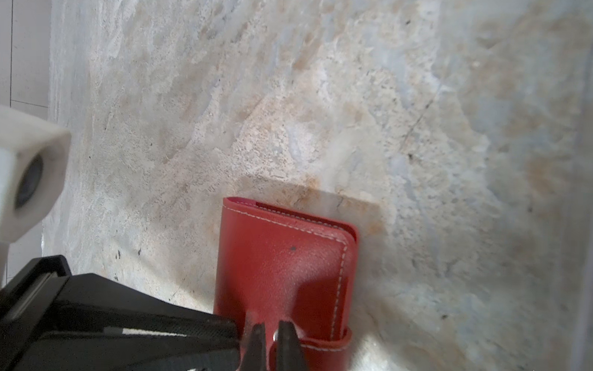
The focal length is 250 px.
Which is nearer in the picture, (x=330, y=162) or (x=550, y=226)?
(x=550, y=226)

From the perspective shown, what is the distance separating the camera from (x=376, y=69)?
0.107m

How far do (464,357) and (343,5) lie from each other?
5.35 inches

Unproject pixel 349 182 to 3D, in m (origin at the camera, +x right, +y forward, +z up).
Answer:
(0.022, 0.112, 0.001)

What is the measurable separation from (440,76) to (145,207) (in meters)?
0.230

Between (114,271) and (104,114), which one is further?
(104,114)

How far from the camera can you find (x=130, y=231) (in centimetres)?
23.0

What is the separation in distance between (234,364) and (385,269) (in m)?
0.077

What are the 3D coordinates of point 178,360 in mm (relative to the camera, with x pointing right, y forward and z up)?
(-47, 93, -65)

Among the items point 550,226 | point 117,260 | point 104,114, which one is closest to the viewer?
point 550,226

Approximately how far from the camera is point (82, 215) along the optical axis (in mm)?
311

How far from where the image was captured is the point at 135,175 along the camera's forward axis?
22.7cm

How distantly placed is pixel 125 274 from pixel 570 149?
310mm

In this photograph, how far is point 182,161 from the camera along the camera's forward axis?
183 millimetres

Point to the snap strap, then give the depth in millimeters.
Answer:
(327,345), 91 millimeters

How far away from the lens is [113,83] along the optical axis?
10.20 inches

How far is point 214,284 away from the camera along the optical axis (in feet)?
0.525

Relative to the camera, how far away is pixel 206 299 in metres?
0.165
